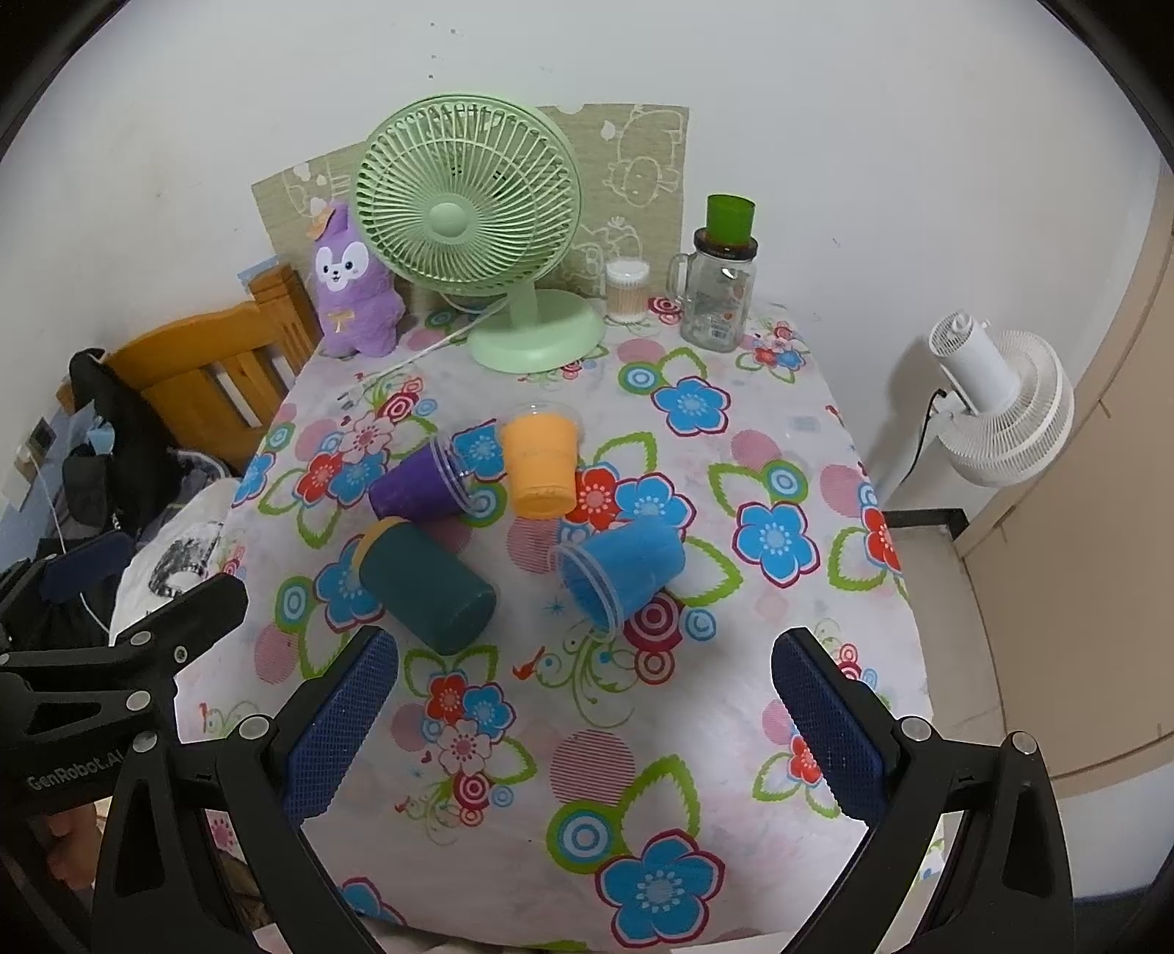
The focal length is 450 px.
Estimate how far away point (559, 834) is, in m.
0.25
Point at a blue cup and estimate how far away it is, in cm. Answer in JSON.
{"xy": [621, 569], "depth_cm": 29.1}
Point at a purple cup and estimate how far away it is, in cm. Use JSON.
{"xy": [423, 489], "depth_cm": 35.1}
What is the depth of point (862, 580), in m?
0.34
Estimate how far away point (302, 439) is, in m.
0.48
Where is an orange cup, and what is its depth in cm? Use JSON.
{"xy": [541, 467], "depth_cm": 35.6}
